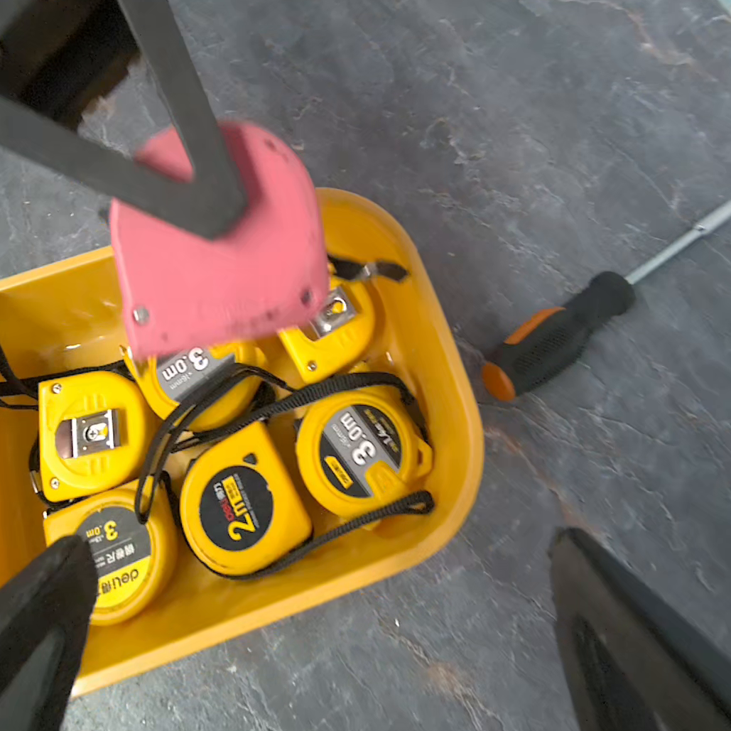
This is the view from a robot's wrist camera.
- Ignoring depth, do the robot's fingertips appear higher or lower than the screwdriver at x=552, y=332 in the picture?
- lower
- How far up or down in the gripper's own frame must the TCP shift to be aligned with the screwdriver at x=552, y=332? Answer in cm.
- down by 3.9 centimetres
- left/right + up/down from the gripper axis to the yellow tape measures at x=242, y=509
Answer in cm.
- left by 3.7 centimetres and down by 9.6 centimetres
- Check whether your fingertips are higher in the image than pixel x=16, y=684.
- yes
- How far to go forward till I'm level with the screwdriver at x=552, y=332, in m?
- 0.158 metres
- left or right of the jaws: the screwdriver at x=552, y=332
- right
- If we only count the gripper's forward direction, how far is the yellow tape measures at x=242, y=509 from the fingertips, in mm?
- 99 millimetres
